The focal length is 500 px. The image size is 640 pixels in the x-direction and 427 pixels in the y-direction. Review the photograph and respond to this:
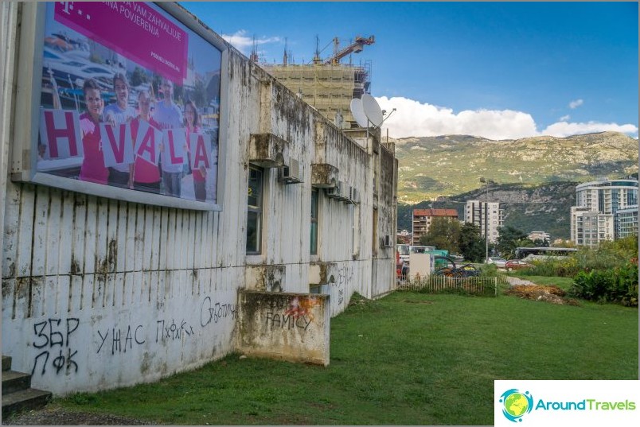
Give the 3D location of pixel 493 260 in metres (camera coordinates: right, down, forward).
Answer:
(22.33, 6.06, 64.88)

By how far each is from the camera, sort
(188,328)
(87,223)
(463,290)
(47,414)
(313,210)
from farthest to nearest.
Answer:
(463,290), (313,210), (188,328), (87,223), (47,414)

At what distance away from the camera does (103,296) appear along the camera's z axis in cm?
606

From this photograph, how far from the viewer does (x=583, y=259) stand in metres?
36.3

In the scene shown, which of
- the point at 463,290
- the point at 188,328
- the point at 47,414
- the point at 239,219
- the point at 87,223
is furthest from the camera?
the point at 463,290

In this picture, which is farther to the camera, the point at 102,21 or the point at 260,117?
the point at 260,117

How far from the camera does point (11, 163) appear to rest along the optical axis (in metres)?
4.83

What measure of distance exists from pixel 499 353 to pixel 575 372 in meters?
1.65

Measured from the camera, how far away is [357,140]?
19906 mm

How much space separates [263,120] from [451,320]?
325 inches

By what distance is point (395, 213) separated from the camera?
24844mm

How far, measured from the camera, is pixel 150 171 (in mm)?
6727

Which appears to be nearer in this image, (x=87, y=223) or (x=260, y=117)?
(x=87, y=223)

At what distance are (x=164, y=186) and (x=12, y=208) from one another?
2344mm

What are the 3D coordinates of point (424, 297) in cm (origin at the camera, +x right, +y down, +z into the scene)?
(460, 371, 2212)

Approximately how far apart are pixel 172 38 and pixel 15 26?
101 inches

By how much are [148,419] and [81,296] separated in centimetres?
173

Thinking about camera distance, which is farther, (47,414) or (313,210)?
(313,210)

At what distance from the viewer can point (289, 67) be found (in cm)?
6062

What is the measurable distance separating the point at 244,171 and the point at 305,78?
54.3 metres

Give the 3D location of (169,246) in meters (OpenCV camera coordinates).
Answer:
(-2.21, 0.49, 7.41)

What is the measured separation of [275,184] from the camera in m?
10.9

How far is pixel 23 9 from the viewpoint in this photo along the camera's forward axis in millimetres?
4996
